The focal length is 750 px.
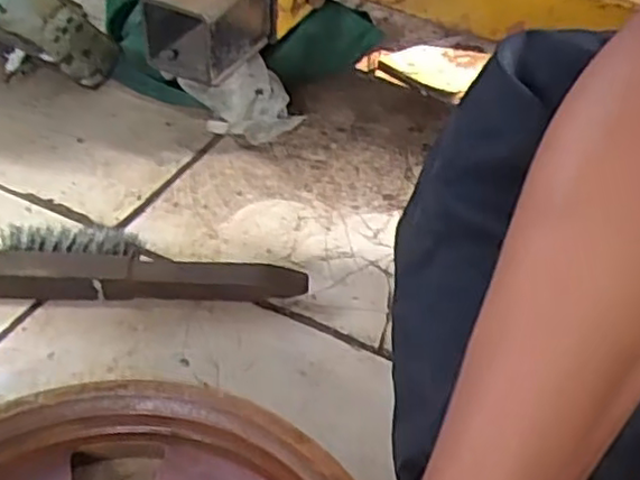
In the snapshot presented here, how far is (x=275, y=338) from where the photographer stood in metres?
0.533

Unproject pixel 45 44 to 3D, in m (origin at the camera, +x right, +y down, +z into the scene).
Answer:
(-0.236, -0.168, 0.644)

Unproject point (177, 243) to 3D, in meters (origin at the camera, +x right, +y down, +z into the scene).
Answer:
(-0.113, 0.003, 0.599)

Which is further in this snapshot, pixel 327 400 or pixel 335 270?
pixel 335 270

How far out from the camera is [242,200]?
639 millimetres

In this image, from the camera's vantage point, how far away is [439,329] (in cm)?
40.4

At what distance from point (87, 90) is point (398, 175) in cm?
31.2

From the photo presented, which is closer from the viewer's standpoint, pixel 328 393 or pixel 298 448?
pixel 298 448

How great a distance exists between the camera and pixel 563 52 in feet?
1.241

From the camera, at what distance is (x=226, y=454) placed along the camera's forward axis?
444mm

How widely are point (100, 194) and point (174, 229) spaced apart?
73 millimetres

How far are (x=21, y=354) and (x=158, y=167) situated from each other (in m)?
0.214

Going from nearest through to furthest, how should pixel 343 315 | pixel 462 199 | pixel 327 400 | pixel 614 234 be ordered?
pixel 614 234 < pixel 462 199 < pixel 327 400 < pixel 343 315

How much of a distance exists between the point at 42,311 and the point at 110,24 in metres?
0.393

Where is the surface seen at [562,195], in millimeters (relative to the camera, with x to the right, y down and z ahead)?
(87, -16, 266)

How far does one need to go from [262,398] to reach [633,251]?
0.296 meters

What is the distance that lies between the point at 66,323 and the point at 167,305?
7.0cm

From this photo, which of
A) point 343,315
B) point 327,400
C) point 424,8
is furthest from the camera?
point 424,8

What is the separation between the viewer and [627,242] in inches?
10.12

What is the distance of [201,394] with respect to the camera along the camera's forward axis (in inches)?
17.11

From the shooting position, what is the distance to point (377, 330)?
1.797 feet

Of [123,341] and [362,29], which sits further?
[362,29]

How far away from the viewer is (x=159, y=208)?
2.050ft
